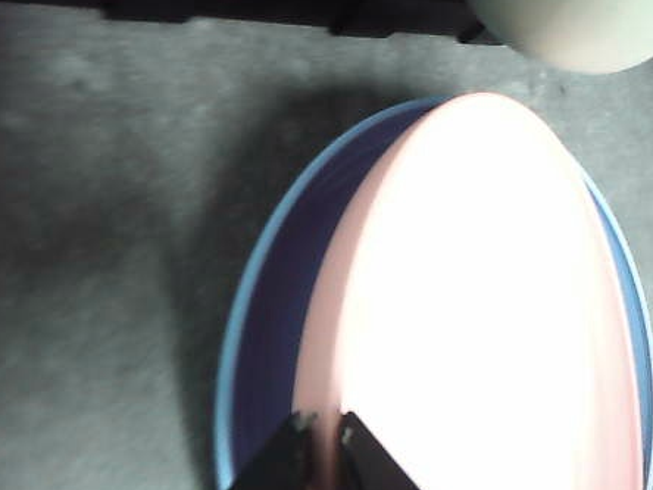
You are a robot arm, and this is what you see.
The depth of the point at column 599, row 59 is 17.2 centimetres.
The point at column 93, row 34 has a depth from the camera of 18.4 centimetres.
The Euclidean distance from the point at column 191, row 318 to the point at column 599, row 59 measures 12.8 centimetres.
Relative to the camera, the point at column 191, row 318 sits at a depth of 18.9 centimetres.
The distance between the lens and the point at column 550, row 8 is 16.8 centimetres.
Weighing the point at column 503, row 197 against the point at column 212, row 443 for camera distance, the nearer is the point at column 212, row 443.
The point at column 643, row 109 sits 34.6 centimetres from the camera.
